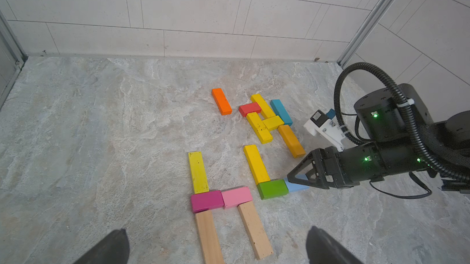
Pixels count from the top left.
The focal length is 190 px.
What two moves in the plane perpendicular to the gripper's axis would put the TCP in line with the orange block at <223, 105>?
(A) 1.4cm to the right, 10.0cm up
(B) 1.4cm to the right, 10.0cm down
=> B
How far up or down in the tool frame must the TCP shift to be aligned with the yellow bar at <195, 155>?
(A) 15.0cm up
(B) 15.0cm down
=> B
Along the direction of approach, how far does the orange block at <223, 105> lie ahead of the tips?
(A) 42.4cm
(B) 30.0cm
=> A
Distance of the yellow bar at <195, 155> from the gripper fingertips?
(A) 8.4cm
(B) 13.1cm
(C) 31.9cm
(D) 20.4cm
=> C
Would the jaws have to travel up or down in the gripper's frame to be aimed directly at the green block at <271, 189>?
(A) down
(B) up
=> A
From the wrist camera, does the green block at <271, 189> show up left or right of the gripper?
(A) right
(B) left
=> A
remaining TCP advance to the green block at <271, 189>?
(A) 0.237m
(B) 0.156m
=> A
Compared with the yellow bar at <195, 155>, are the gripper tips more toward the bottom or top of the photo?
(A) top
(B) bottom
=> B
